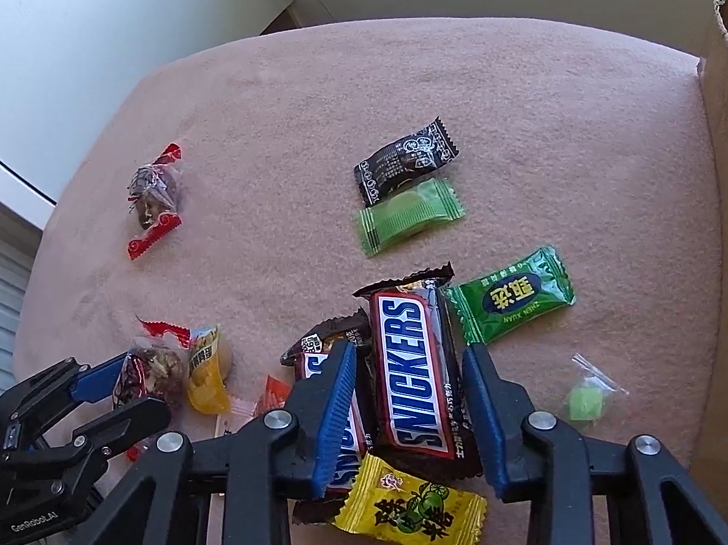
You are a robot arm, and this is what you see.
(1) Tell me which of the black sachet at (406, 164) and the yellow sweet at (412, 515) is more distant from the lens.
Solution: the black sachet
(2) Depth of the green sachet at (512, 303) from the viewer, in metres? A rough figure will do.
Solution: approximately 0.13 m
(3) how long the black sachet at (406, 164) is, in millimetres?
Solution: approximately 51 mm
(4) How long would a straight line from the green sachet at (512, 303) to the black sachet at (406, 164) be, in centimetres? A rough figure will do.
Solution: approximately 8 cm
